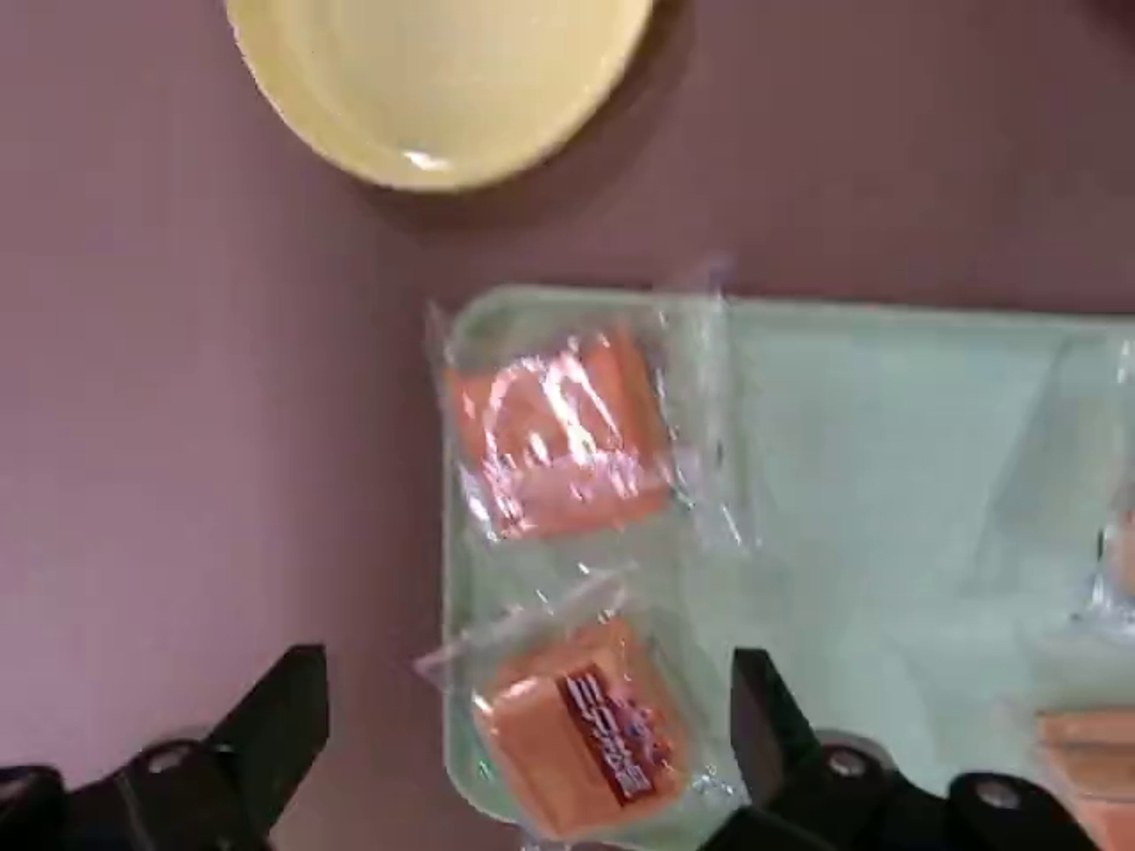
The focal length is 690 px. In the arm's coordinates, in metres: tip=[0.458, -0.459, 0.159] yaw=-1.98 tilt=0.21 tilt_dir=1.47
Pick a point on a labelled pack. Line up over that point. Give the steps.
Labelled pack: at (577, 718)
Going straight down, the gripper lands at: (613, 509)
Offset right in the image ~ -0.013 m
Offset up in the image ~ -0.086 m
Image right, in the arm's axes = (cos(yaw), sin(yaw)) = (cos(-1.98), sin(-1.98)) = (-0.398, -0.917)
Image up, in the arm's axes = (-sin(yaw), cos(yaw)) = (0.917, -0.398)
Move = offset right * image right + offset up * image up = -0.013 * (-0.398, -0.917) + (-0.086) * (0.917, -0.398) = (-0.074, 0.046) m
New position = tip + move = (0.458, -0.459) + (-0.074, 0.046) = (0.384, -0.413) m
Length of the move = sqrt((-0.074)**2 + 0.046**2) = 0.087 m
Already lined up (within 0.02 m)? 0.087 >= 0.02, so no
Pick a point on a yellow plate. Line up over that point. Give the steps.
Yellow plate: at (446, 80)
Going straight down, the gripper lands at: (613, 509)
Offset right in the image ~ -0.078 m
Offset up in the image ~ 0.172 m
Image right, in the arm's axes = (cos(yaw), sin(yaw)) = (cos(-1.98), sin(-1.98)) = (-0.398, -0.917)
Image up, in the arm's axes = (-sin(yaw), cos(yaw)) = (0.917, -0.398)
Move = offset right * image right + offset up * image up = -0.078 * (-0.398, -0.917) + 0.172 * (0.917, -0.398) = (0.189, 0.003) m
New position = tip + move = (0.458, -0.459) + (0.189, 0.003) = (0.647, -0.456) m
Length of the move = sqrt(0.189**2 + 0.003**2) = 0.189 m
Already lined up (within 0.02 m)? 0.189 >= 0.02, so no
